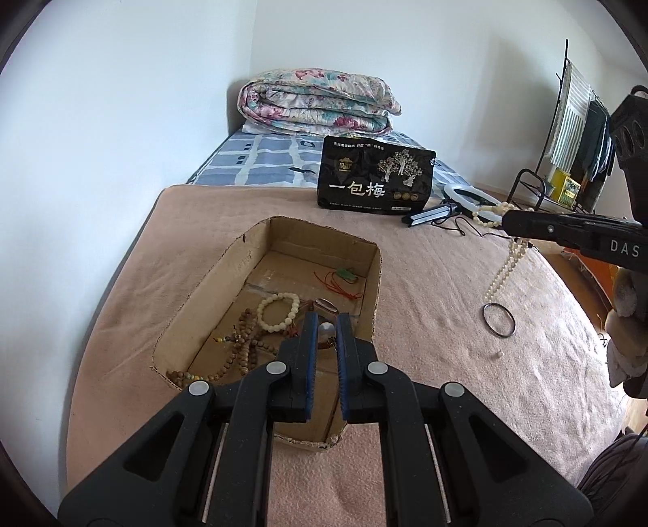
Input: Find which of pixel (116, 308) and pixel (147, 132) lies farther from the camera.
Output: Pixel (147, 132)
Input: Find which of pixel (371, 116) and pixel (135, 272) lies farther from the camera.
Output: Pixel (371, 116)
Input: Find which of pixel (325, 145) and pixel (306, 95) lies farther from the camera.
Output: Pixel (306, 95)
